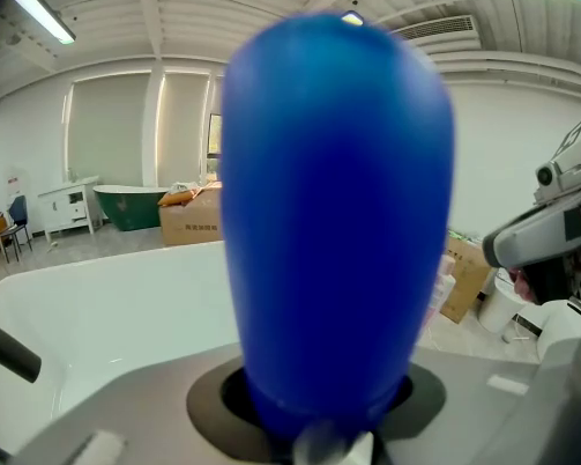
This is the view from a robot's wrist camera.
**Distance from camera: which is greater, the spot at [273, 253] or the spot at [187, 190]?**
spot at [187, 190]

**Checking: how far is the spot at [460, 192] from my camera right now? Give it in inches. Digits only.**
64.9

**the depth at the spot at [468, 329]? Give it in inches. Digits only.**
36.0

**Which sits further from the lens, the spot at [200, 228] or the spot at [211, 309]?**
spot at [200, 228]

